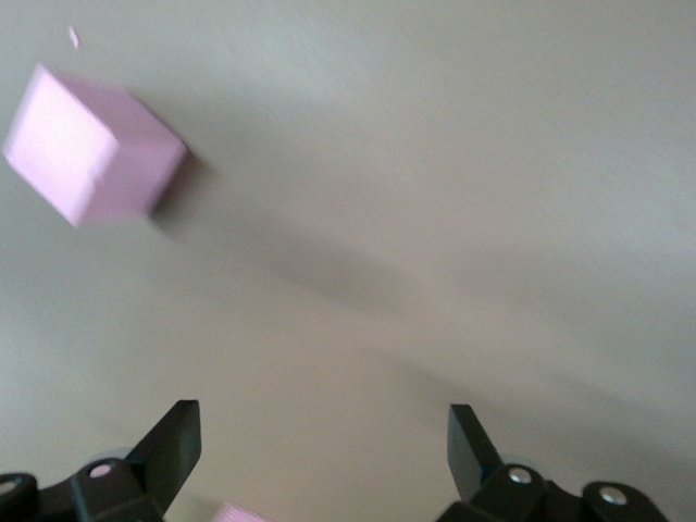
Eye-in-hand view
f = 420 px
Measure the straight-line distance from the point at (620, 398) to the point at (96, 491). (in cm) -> 26.6 centimetres
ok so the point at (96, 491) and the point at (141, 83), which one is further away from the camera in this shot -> the point at (141, 83)
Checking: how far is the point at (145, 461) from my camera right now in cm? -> 11.4 centimetres
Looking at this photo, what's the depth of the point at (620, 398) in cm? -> 24.7 centimetres
